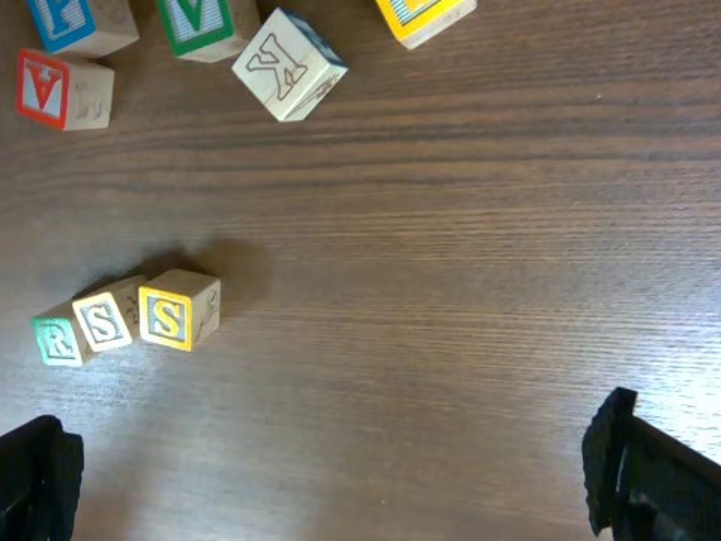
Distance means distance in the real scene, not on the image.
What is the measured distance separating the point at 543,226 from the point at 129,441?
0.944ft

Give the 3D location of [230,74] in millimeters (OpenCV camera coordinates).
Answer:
(-62, -93, 224)

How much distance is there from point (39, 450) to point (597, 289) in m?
0.211

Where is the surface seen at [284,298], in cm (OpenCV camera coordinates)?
(-4.0, 1.5, 25.4)

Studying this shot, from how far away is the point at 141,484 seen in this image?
326mm

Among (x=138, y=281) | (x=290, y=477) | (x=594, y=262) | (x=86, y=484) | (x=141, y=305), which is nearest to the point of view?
(x=594, y=262)

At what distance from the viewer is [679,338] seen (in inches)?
8.59

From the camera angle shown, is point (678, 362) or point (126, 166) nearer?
point (678, 362)

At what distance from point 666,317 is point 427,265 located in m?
0.100

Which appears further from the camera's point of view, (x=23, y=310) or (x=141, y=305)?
(x=23, y=310)

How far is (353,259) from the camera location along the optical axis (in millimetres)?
239

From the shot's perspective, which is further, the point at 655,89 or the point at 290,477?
the point at 290,477

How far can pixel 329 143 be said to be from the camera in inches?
8.84

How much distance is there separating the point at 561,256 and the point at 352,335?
104 mm

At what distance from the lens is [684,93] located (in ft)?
0.627

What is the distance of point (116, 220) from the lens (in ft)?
0.863

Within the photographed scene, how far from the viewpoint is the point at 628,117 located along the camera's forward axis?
0.646 feet

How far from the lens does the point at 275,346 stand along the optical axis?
26.5cm

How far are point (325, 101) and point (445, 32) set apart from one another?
5.7 cm

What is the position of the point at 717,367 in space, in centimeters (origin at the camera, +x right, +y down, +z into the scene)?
(14.7, 4.0, 21.8)

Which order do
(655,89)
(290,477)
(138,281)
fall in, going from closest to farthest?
(655,89) → (138,281) → (290,477)

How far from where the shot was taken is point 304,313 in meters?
0.255

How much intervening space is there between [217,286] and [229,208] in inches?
1.69
